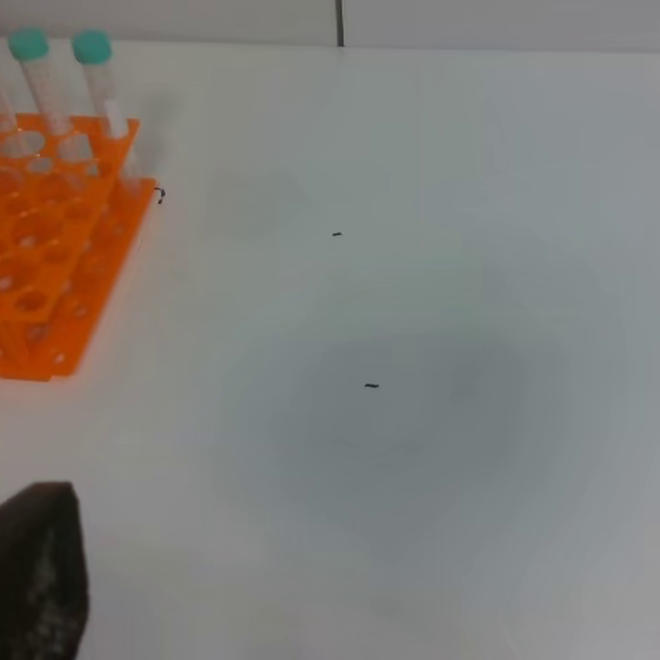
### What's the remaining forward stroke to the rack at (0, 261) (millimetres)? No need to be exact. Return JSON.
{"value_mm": 332}

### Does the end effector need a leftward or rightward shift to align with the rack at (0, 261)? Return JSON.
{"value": "left"}

